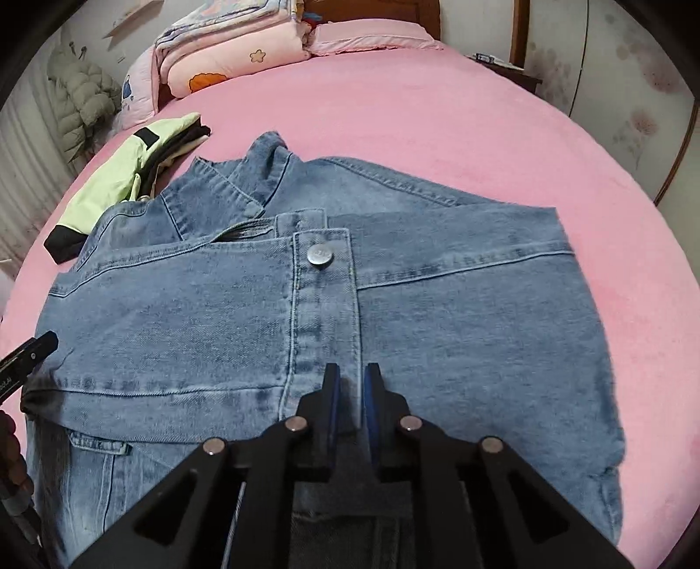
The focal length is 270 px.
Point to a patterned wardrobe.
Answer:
(613, 101)

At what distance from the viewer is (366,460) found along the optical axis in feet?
0.345

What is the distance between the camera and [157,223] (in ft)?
0.700

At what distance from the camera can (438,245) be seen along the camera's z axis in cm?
17.2

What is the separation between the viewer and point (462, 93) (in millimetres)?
385

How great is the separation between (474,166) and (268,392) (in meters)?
0.276

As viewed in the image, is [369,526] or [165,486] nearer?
[165,486]

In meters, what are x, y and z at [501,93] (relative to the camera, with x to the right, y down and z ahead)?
(0.349, -0.483, 0.407)

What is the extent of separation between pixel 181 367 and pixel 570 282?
0.250 meters

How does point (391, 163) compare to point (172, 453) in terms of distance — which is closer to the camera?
point (172, 453)

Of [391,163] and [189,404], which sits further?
[391,163]

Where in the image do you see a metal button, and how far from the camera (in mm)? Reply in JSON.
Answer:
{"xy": [320, 255], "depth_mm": 174}

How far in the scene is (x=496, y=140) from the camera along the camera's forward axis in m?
0.268

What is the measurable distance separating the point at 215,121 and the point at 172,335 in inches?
19.84

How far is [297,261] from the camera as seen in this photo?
0.569ft

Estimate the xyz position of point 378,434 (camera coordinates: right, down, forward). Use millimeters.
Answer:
(9, 42, 78)

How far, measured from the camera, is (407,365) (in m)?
0.131

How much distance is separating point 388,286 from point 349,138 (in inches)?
8.78

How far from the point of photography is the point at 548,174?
8.87 inches
